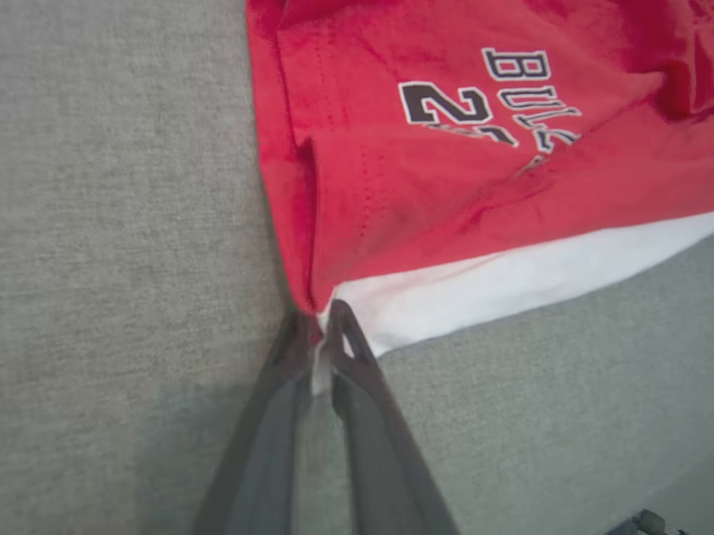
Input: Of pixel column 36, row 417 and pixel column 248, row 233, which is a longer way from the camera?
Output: It's pixel column 248, row 233.
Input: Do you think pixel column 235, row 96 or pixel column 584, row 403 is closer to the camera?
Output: It's pixel column 235, row 96.
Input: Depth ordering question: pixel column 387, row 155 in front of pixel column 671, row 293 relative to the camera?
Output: Yes
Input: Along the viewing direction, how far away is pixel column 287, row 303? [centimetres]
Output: Its depth is about 9.6 centimetres.
